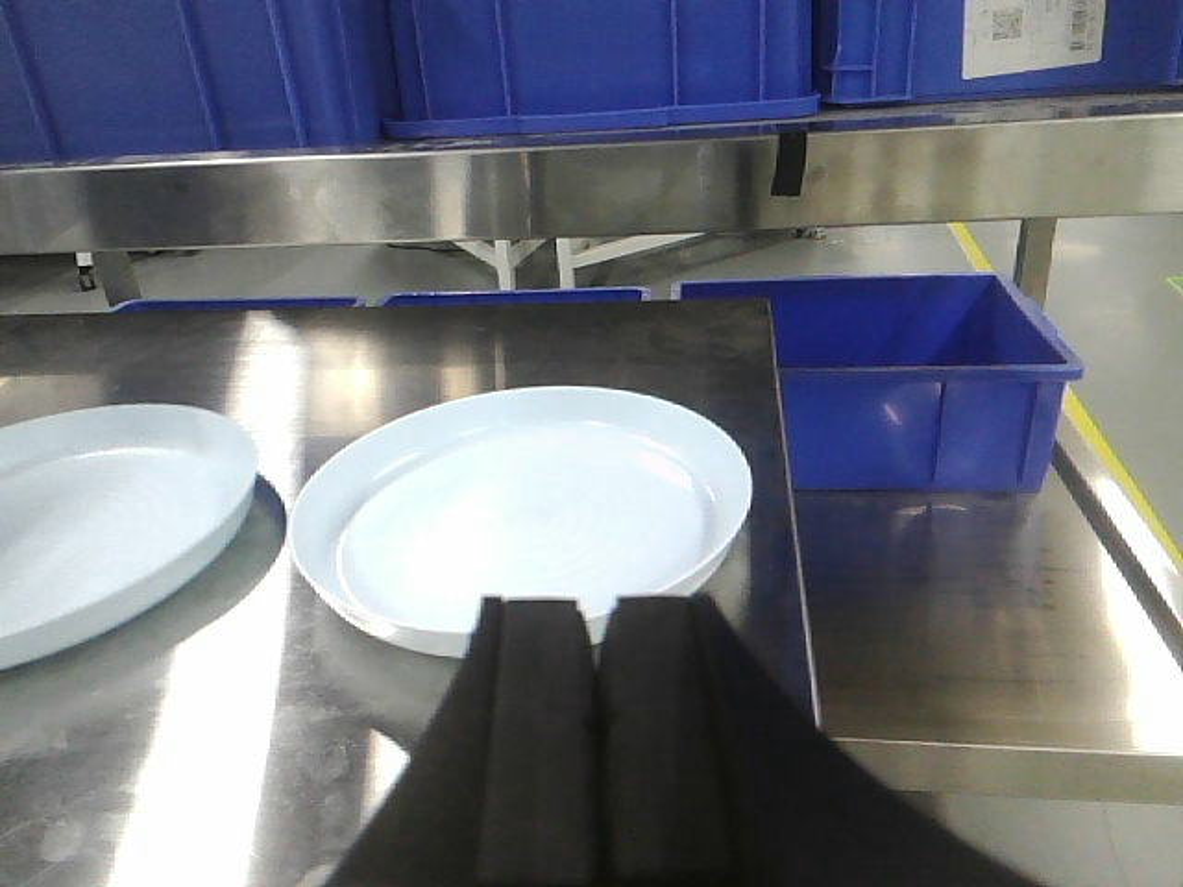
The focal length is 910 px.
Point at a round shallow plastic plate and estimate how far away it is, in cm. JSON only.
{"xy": [594, 498], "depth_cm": 39.3}
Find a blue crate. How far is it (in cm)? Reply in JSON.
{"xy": [921, 383], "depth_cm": 104.7}
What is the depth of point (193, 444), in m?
0.453
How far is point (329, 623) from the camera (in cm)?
33.3
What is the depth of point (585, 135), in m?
0.613
